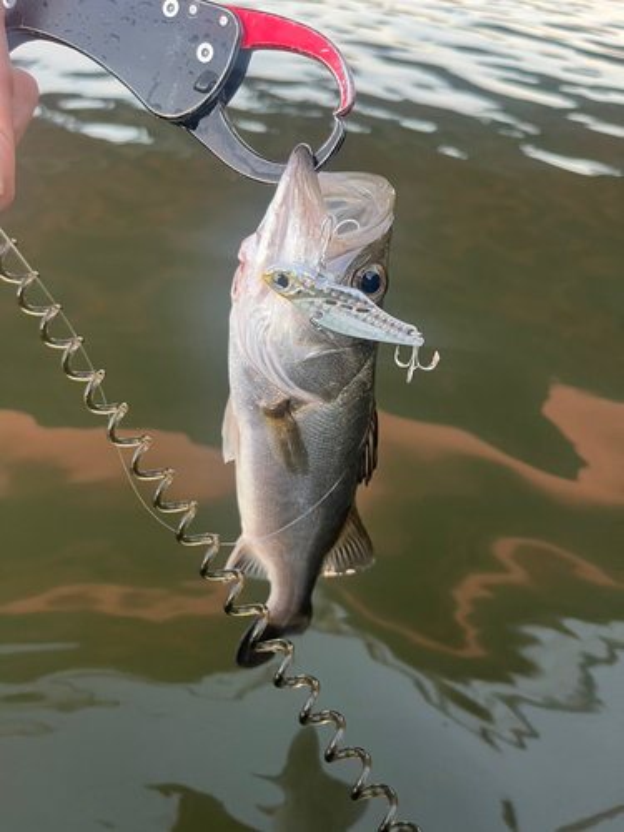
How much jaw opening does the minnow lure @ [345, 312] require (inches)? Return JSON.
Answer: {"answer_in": 0.7}
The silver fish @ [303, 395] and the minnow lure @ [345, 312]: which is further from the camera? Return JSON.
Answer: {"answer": "silver fish"}
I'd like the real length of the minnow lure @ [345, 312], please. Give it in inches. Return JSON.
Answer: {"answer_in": 3.1}
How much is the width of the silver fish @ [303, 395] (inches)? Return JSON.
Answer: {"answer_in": 2.6}
